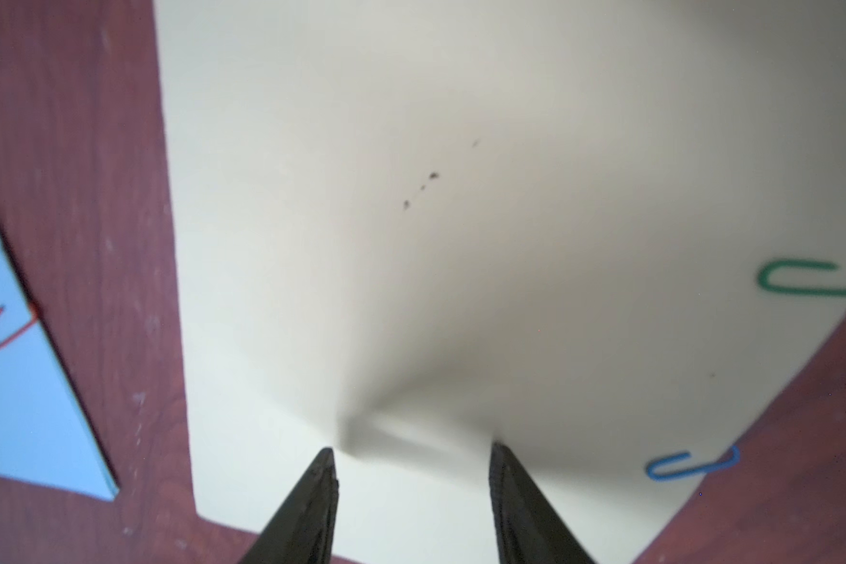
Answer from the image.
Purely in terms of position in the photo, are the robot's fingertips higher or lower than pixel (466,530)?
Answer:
The robot's fingertips are higher in the photo.
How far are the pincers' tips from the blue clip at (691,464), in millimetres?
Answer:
Looks like 77 mm.
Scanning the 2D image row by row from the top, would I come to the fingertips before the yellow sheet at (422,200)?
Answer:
No.
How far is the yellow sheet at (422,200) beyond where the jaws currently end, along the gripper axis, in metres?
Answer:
0.009 m forward.
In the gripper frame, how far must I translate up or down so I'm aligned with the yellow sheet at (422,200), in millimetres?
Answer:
Move 71 mm up.
